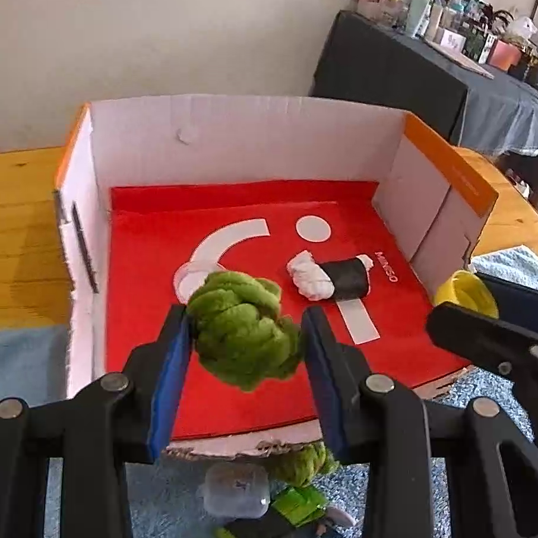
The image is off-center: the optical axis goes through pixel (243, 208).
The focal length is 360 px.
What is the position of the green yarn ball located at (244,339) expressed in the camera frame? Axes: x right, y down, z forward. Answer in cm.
(-0.1, 3.4, 10.3)

